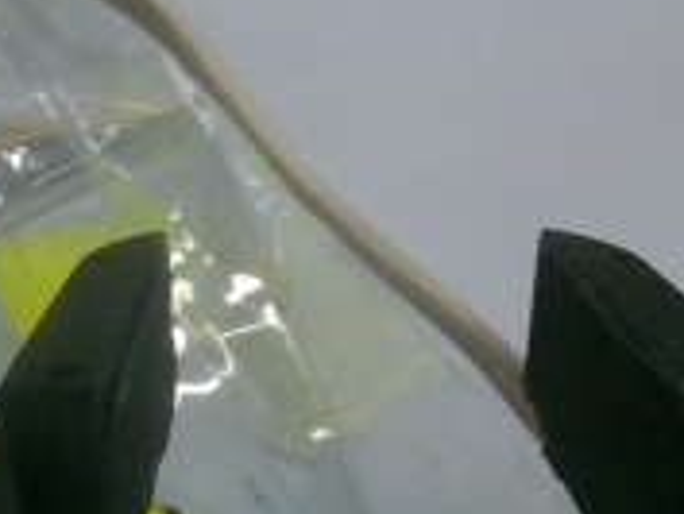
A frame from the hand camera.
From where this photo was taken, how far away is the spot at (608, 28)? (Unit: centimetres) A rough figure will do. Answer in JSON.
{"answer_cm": 44}
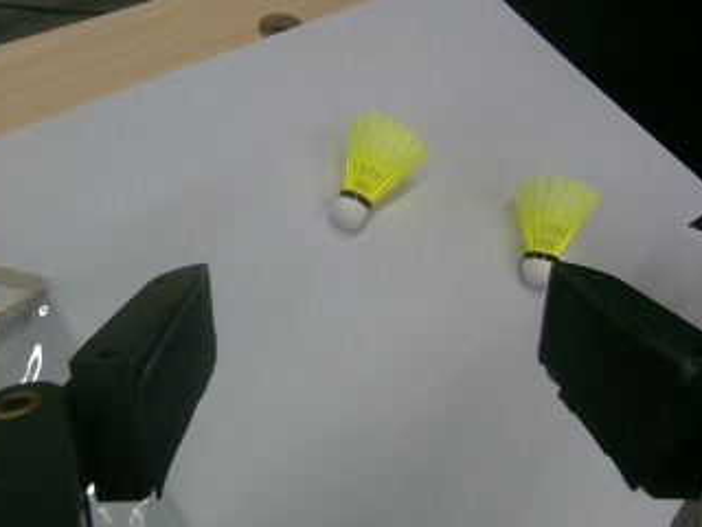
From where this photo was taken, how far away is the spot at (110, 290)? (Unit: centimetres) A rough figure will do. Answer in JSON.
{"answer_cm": 30}
